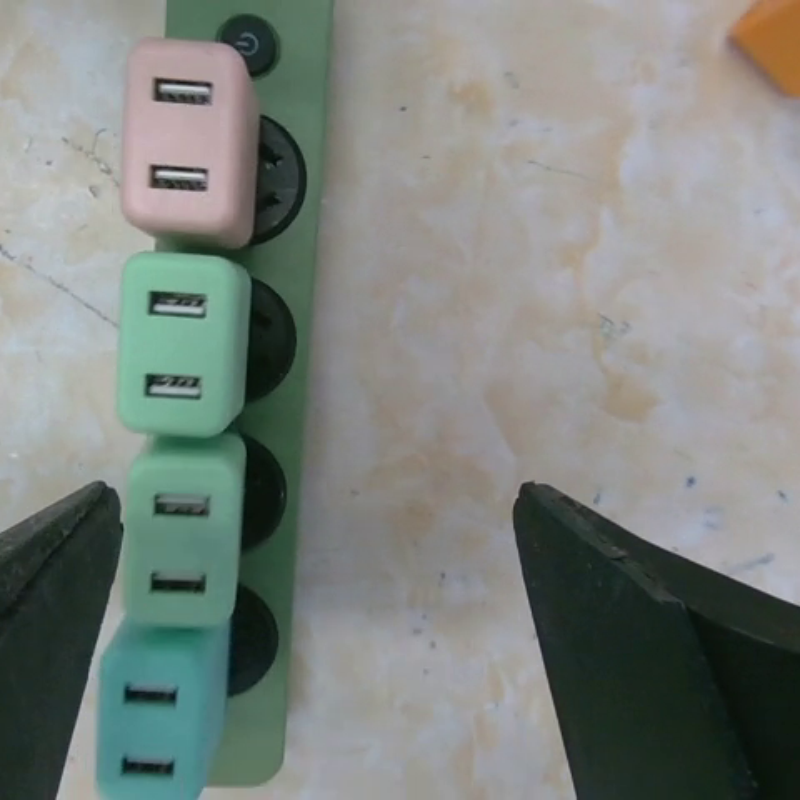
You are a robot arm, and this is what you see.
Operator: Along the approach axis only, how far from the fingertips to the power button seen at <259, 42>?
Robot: Approx. 11.9 centimeters
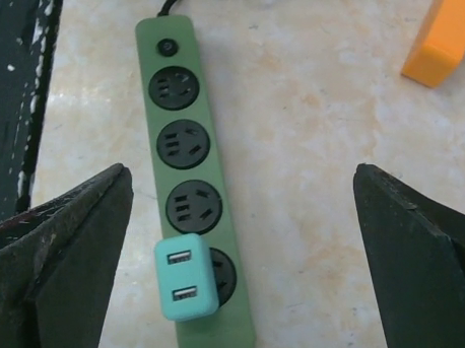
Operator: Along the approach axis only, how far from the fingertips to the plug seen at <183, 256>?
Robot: Approx. 1.1 centimeters
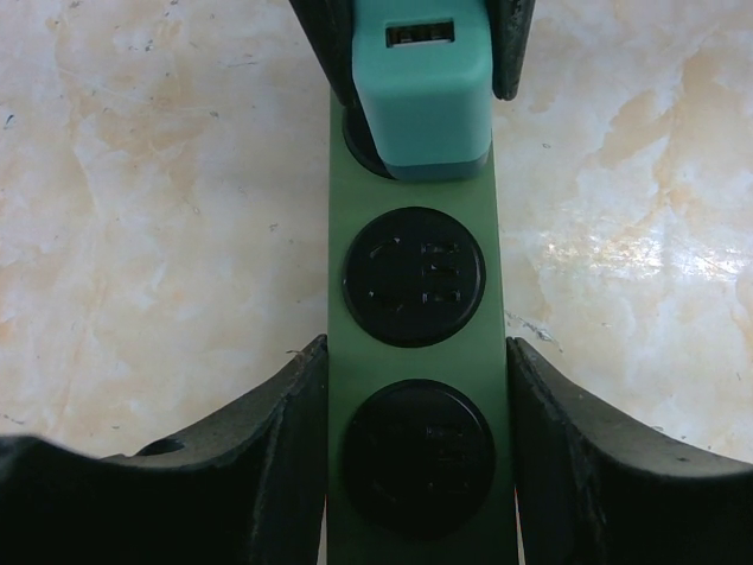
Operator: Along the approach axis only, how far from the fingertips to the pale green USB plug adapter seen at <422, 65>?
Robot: Approx. 0.6 centimeters
